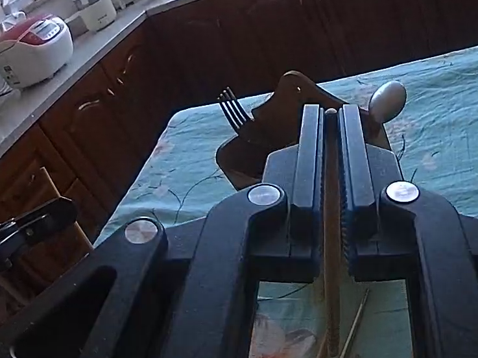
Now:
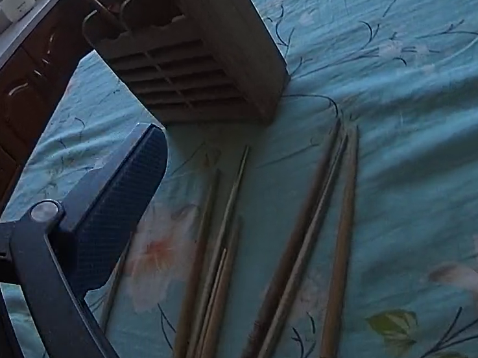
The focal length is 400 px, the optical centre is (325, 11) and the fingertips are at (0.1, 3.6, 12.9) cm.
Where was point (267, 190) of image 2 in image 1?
[386, 334]
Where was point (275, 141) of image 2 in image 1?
[397, 290]
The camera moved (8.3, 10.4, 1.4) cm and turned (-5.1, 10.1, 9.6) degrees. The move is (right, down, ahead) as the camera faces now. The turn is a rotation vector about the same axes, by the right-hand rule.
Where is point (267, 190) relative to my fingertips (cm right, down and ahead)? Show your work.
Match in image 1: (386, 334)
Lens distortion: too large to triangulate
Estimated depth ≈ 25.0 cm
Right of the camera ≈ -3.9 cm
Down from the camera ≈ 12.2 cm
Offset = (right, down, depth) - fingertips = (-3.9, 12.2, 25.0) - (0.1, 3.6, 12.9) = (-4.0, 8.6, 12.1) cm
Would the fingertips close on that exact spot? no
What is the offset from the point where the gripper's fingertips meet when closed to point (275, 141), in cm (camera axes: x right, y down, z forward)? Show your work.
Match in image 1: (397, 290)
Lens distortion: too large to triangulate
Estimated depth ≈ 28.6 cm
Right of the camera ≈ -3.7 cm
Down from the camera ≈ 9.7 cm
Offset = (right, down, depth) - fingertips = (-3.7, 9.7, 28.6) - (0.1, 3.6, 12.9) = (-3.8, 6.1, 15.7) cm
Would the fingertips close on that exact spot? no
